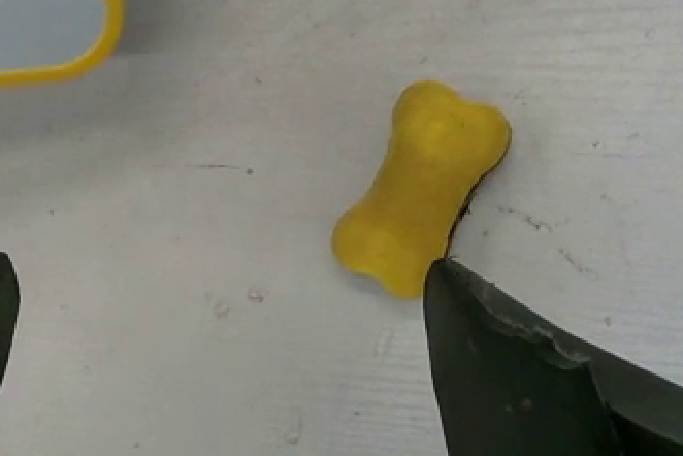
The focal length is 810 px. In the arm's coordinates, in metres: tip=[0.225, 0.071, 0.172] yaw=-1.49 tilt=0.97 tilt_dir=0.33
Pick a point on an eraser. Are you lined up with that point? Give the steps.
Eraser: at (419, 186)
Spot straight below the gripper: (369, 249)
Offset right in the picture ≈ 0.018 m
Offset up in the picture ≈ 0.022 m
Picture right, in the arm's axes = (cos(yaw), sin(yaw)) = (cos(-1.49), sin(-1.49)) = (0.081, -0.997)
Picture up, in the arm's axes = (-sin(yaw), cos(yaw)) = (0.997, 0.081)
Move = offset right × picture right + offset up × picture up = 0.018 × (0.081, -0.997) + 0.022 × (0.997, 0.081) = (0.023, -0.016) m
Target = tip + move = (0.225, 0.071) + (0.023, -0.016) = (0.248, 0.055) m
Length of the move = √(0.023² + (-0.016)²) = 0.028 m
Lined up (within 0.02 m)? 0.028 ≥ 0.02, so no
